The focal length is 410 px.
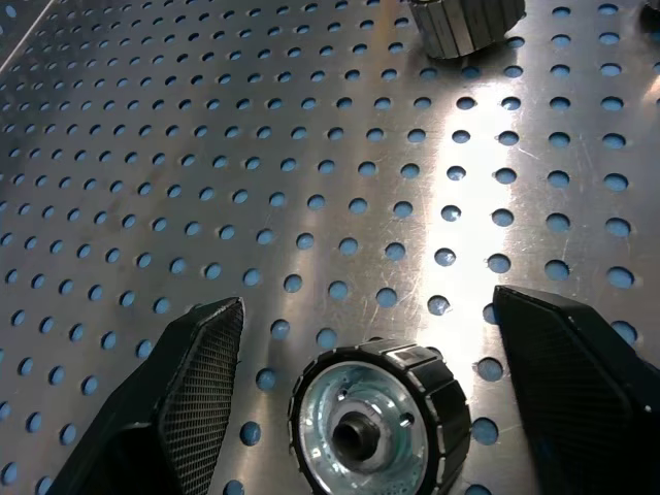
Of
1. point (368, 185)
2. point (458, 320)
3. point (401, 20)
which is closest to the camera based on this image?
point (458, 320)

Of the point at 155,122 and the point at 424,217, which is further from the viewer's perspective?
the point at 155,122

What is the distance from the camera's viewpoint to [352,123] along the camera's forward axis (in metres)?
0.153

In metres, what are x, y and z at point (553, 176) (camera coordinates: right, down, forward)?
(0.068, -0.024, 0.124)

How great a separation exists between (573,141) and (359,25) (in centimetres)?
10.3

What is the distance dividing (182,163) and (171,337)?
0.363 feet

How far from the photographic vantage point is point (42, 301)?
154 mm

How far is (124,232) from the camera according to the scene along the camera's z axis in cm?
15.9

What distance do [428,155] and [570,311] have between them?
0.076 metres

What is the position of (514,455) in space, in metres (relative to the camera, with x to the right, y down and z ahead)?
(0.043, 0.047, 0.095)

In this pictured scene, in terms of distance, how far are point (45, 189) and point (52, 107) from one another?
5.8 centimetres

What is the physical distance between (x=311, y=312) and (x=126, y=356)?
0.065 meters

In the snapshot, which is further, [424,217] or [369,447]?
[424,217]

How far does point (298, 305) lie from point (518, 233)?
0.069 metres

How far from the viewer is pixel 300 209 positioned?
142 mm

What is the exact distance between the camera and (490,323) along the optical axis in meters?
0.110

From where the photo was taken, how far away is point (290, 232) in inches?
5.47

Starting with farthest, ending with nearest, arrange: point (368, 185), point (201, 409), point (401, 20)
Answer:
point (401, 20)
point (368, 185)
point (201, 409)

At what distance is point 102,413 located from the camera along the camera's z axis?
2.45 inches

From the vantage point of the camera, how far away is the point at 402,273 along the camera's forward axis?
12.2 centimetres

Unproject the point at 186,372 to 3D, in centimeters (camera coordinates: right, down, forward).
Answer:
(-2.5, 2.0, 6.9)

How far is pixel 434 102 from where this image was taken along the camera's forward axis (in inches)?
5.76

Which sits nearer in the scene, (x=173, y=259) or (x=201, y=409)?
(x=201, y=409)
